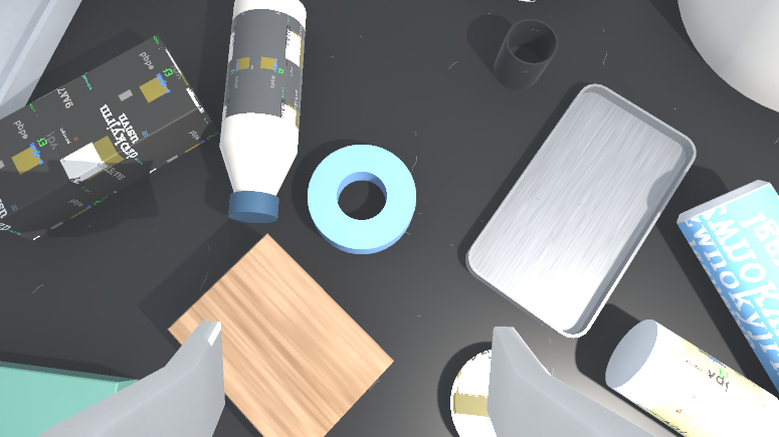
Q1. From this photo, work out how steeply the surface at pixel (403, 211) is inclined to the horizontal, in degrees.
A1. 0

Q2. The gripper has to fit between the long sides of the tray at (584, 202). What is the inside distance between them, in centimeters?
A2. 8.1

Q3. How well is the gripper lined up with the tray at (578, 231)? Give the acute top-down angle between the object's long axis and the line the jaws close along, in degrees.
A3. 54

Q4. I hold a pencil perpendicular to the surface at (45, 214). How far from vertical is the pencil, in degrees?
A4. 90

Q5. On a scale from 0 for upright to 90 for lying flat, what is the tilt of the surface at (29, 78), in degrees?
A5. 0

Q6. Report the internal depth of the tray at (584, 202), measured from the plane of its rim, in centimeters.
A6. 0.9

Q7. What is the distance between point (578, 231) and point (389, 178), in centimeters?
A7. 12.8

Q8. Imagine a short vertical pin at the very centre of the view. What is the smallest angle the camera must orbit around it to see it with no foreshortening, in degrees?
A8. 77

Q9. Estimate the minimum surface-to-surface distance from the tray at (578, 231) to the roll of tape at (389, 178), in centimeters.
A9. 4.1

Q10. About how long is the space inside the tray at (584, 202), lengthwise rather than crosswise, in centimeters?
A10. 15.5

